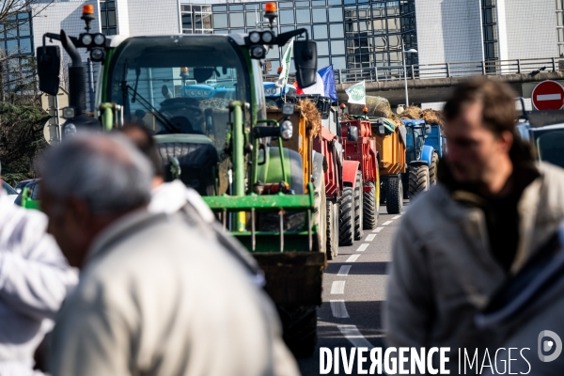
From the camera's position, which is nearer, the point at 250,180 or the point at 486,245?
the point at 486,245

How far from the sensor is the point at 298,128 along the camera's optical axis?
14805 millimetres

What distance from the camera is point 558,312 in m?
3.31

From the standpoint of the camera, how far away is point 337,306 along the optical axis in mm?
11438

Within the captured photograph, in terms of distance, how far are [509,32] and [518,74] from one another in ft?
46.2

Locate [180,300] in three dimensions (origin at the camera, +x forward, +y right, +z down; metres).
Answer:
(2.36, -0.22, 0.25)

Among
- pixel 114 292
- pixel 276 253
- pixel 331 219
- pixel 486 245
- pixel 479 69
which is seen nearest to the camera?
pixel 114 292

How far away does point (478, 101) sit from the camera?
355 centimetres

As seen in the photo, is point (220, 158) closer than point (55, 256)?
No

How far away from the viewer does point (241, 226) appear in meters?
8.63

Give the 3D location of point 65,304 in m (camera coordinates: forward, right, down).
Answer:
(2.51, -0.50, 0.27)

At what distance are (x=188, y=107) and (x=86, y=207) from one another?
6926 millimetres

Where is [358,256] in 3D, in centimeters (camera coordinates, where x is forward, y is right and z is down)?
(1702, 121, 107)

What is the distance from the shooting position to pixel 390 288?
3.72 m

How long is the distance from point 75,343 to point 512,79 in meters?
63.3

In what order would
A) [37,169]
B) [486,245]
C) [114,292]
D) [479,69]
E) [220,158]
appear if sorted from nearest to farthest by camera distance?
1. [114,292]
2. [486,245]
3. [220,158]
4. [37,169]
5. [479,69]

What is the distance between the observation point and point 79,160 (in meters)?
2.46

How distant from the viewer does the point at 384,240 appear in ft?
64.8

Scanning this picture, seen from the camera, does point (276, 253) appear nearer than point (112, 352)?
No

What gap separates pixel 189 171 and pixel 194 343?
21.9 ft

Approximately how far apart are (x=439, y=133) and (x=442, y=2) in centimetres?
4539

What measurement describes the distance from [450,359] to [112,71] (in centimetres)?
660

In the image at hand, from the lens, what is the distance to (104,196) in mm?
2463
